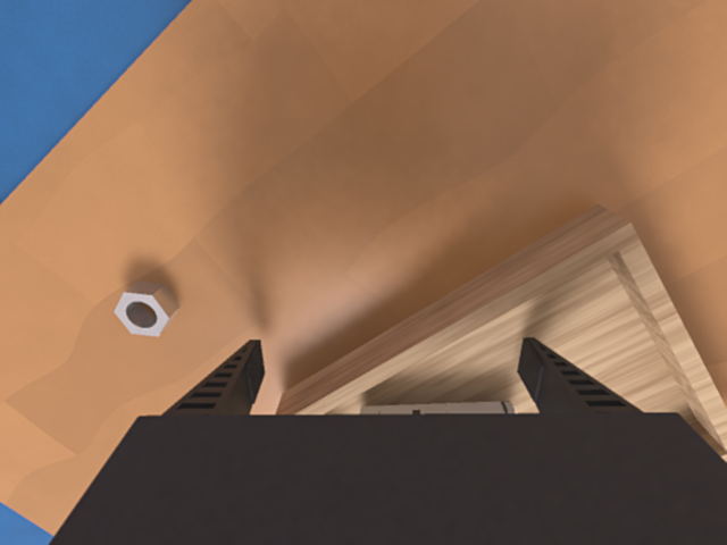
Does the tray at (571, 318) lie beyond 30 centimetres of the camera? Return JSON.
=> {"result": false}
how far between the spot at pixel (33, 136) and the tray at (571, 318)
Use centimeters. A rough figure will do. Return JSON.
=> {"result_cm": 21}
What distance is there between the nut at (140, 315) and the spot at pixel (182, 161) (centimeters)? A rough figure will do. Return JSON.
=> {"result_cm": 7}
The spot at pixel (182, 161) is how far from the camera (centimeters)? A rough figure will do. Return JSON.
=> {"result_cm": 14}
Seen from the camera, which is farther off, the spot at pixel (33, 136) or the spot at pixel (10, 326)? Return JSON.
=> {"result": "spot at pixel (10, 326)"}
What is the depth value of the nut at (140, 315) (centimeters)? A rough figure will do. Return JSON.
=> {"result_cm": 17}
How far into the scene is the spot at pixel (454, 67), counting from the camera (centimeters)? A rough figure will do. Return JSON.
=> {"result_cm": 13}
